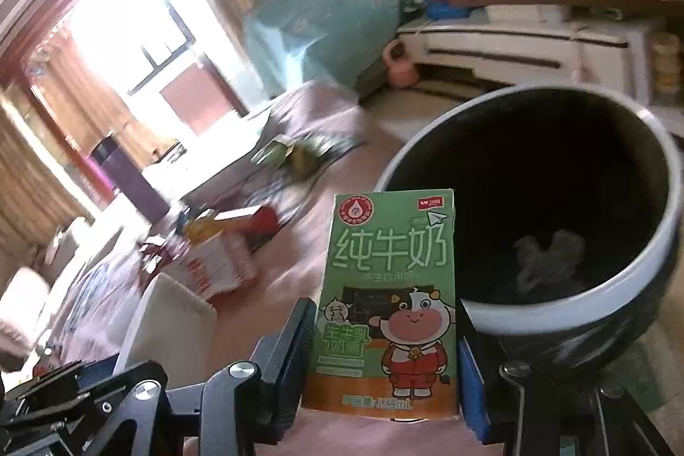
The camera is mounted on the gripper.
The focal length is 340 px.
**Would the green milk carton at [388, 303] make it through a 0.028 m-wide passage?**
No

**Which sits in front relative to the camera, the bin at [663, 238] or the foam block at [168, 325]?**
That would be the bin.

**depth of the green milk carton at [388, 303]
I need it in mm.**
Roughly 105 mm.

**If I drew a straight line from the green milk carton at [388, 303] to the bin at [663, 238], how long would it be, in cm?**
roughly 12.4 cm

